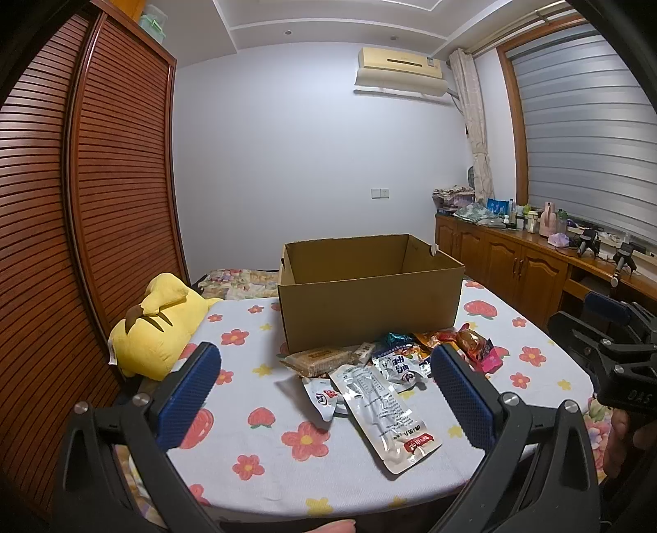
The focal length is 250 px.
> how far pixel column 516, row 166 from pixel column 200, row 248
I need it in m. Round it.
Best guess: 2.9 m.
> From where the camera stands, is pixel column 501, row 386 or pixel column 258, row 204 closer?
Pixel column 501, row 386 is the nearer one.
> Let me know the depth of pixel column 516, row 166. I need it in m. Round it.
1.5 m, roughly.
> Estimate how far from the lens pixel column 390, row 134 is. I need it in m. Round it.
Looks like 2.0 m.
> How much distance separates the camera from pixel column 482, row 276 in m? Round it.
1.7 m.
